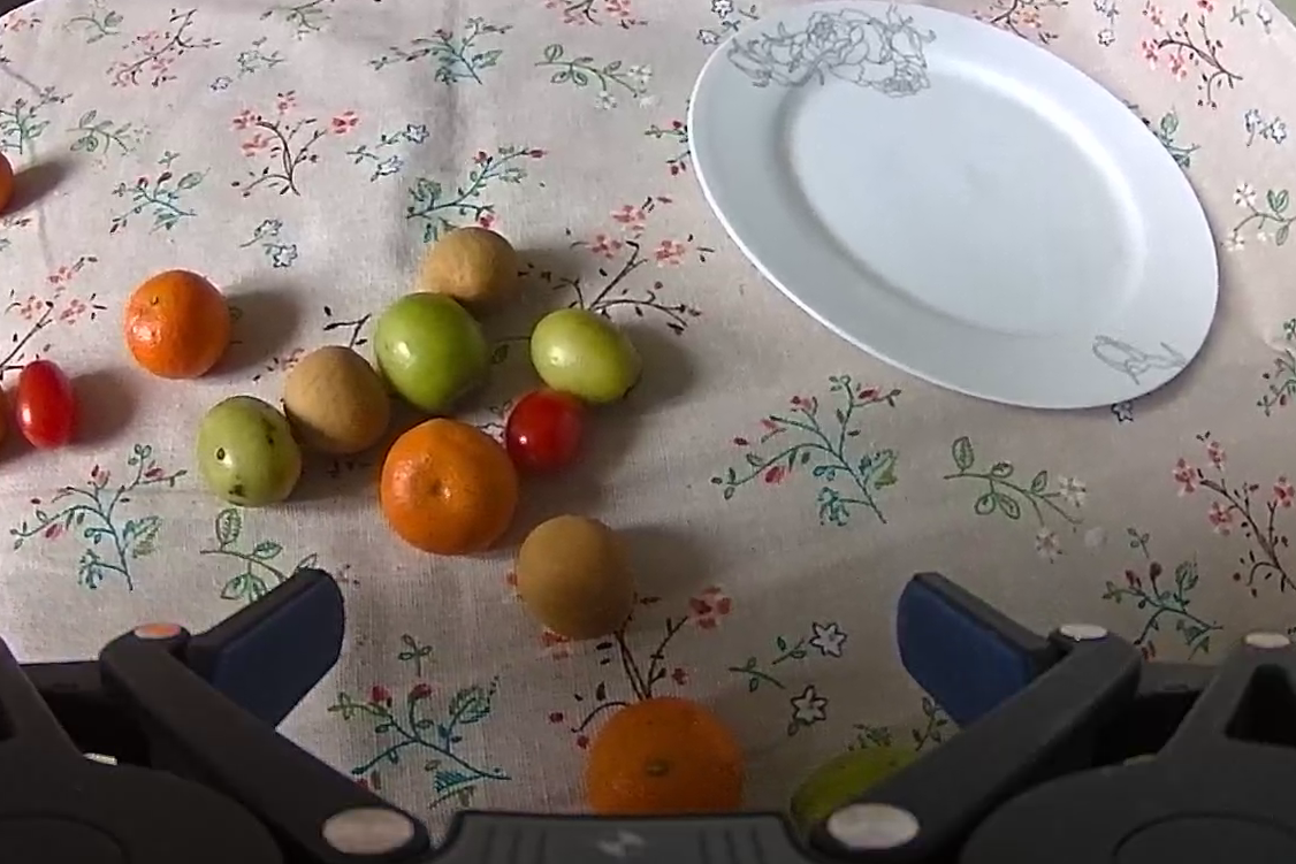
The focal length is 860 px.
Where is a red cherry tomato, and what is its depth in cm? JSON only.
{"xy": [544, 427], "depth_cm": 21.3}
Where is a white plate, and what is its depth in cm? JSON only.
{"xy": [940, 188], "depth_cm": 28.8}
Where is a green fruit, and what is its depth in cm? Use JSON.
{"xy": [250, 458], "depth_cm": 19.3}
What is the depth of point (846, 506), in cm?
22.2
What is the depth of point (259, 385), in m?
0.24
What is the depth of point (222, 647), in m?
0.10
